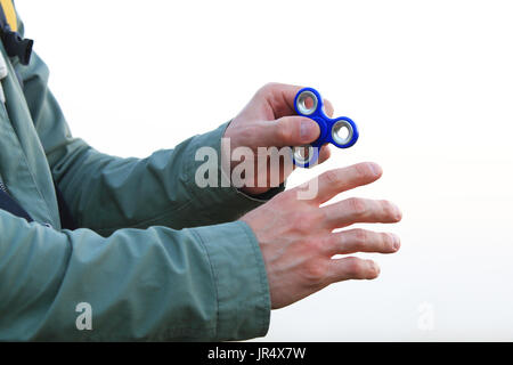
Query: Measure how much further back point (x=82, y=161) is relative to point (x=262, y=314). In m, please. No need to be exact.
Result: approx. 0.50 m
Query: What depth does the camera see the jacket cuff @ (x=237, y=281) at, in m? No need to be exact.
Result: approx. 1.07 m
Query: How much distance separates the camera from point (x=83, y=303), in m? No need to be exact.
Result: approx. 1.05 m
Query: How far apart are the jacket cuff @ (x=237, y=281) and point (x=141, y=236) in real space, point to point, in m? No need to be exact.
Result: approx. 0.12 m
